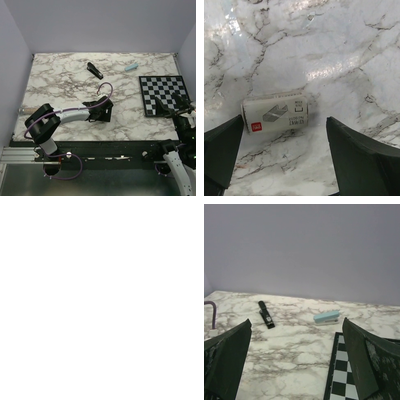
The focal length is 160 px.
**Question:** farther from camera: the small white staple box at pixel (275, 116) or point (304, 176)?
**Answer:** Point (304, 176).

**Question:** What's the range from the camera to point (395, 115) in cm?
**Answer:** 19.0 centimeters.

**Question:** Farther one, point (239, 117) or point (214, 20)?
**Answer:** Point (239, 117).

**Question:** So which is further, point (257, 148) or point (235, 16)?
**Answer:** Point (257, 148).

**Question:** Please verify whether the lens is less than 6 centimeters from point (259, 121). Return a boolean.
**Answer:** False

